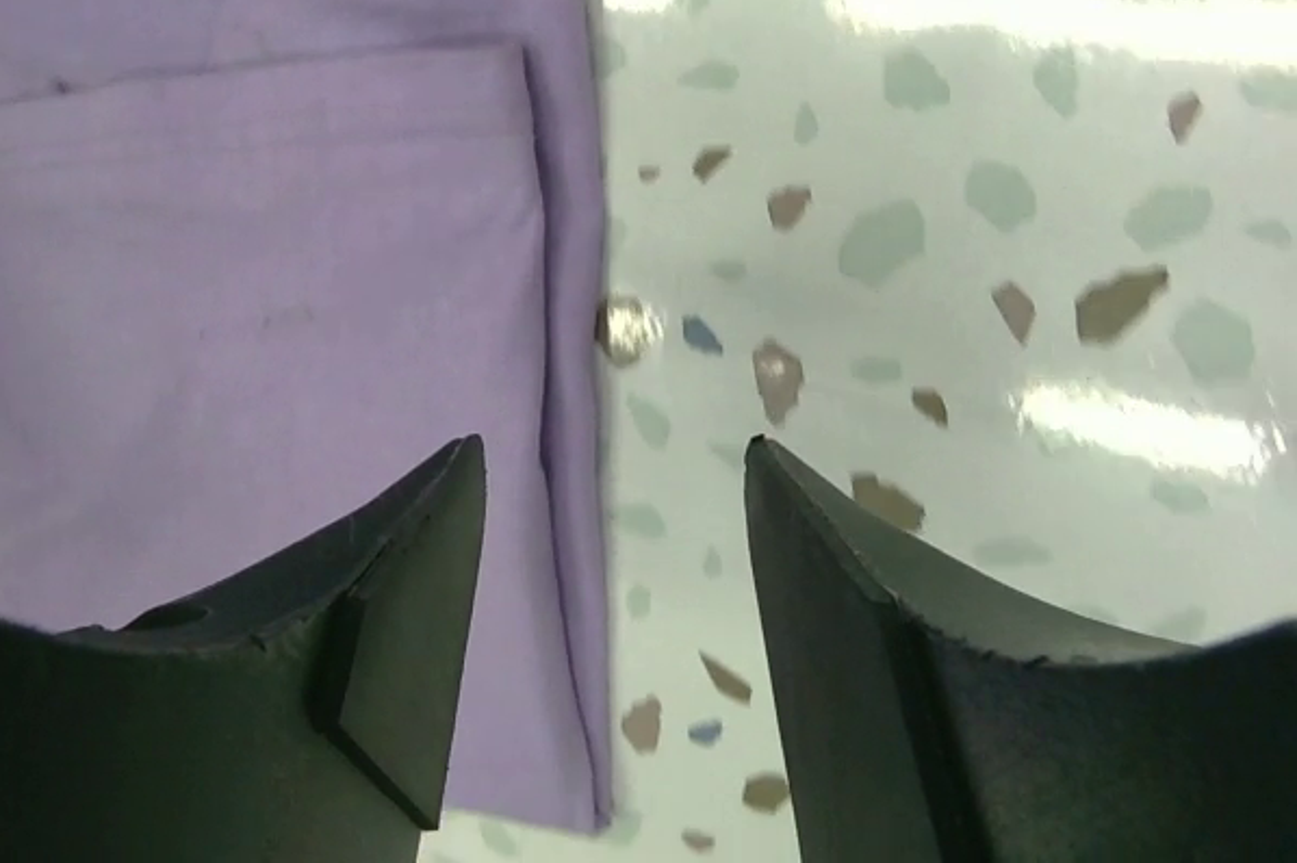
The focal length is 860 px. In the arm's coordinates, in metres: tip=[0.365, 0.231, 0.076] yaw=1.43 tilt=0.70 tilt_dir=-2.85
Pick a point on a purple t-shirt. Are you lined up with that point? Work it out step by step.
Purple t-shirt: pixel (237, 256)
Going straight down, the gripper lands at: (705, 363)
Error right in the picture ≈ -0.139 m
Error up in the picture ≈ 0.021 m
Picture right, in the arm's axes = (cos(yaw), sin(yaw)) = (cos(1.43), sin(1.43)) = (0.140, 0.990)
Picture up, in the arm's axes = (-sin(yaw), cos(yaw)) = (-0.990, 0.140)
Move = error right × picture right + error up × picture up = -0.139 × (0.140, 0.990) + 0.021 × (-0.990, 0.140) = (-0.040, -0.135) m
Target = tip + move = (0.365, 0.231) + (-0.040, -0.135) = (0.325, 0.096) m
Length of the move = √((-0.040)² + (-0.135)²) = 0.141 m
Lined up (within 0.02 m)? 0.141 ≥ 0.02, so no
